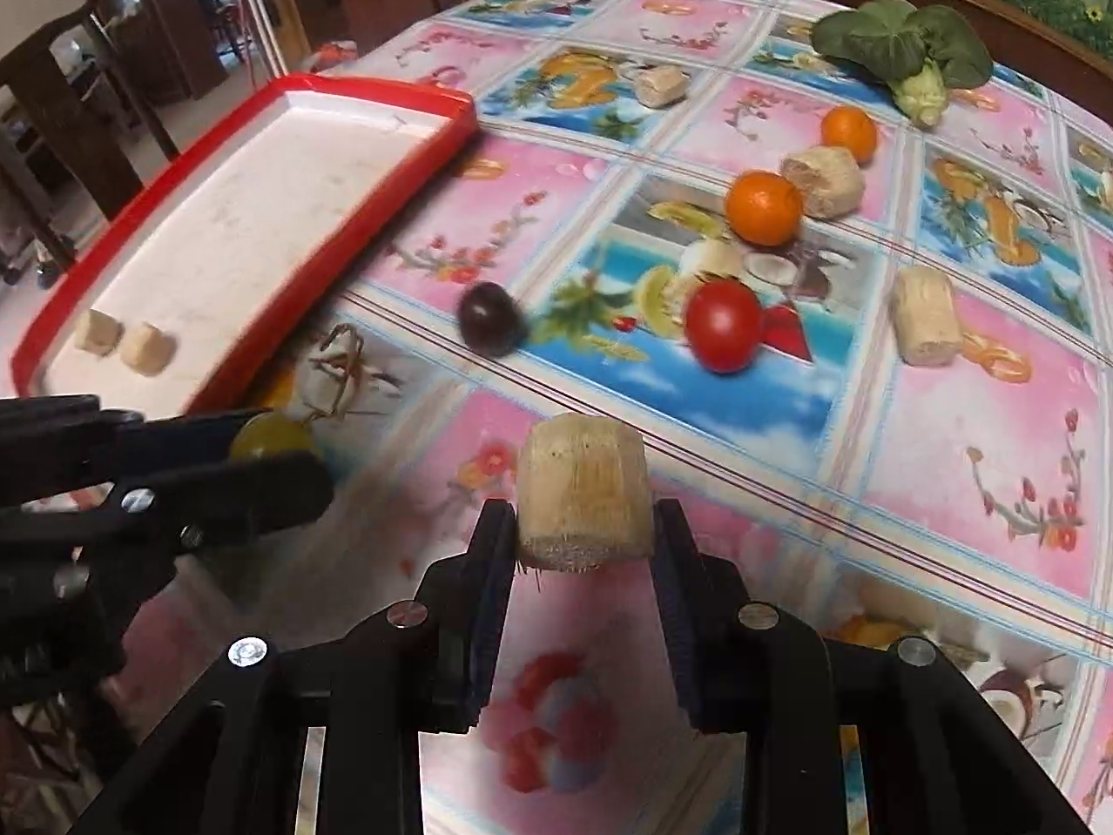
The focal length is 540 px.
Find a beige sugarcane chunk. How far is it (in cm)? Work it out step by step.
Location: (582, 468)
Endpoints: (581, 415), (586, 568)
Span in pixels = √((586 - 581)² + (568 - 415)²) = 153 px
Actual span ≈ 3.4 cm
Depth = focal length · actual span / span in pixels = 540 · 3.4 / 153 = 12.0 cm
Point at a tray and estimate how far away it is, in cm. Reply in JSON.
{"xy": [229, 247], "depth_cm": 25.5}
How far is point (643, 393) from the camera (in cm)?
19.1
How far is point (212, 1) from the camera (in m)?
2.293
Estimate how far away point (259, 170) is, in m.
0.297
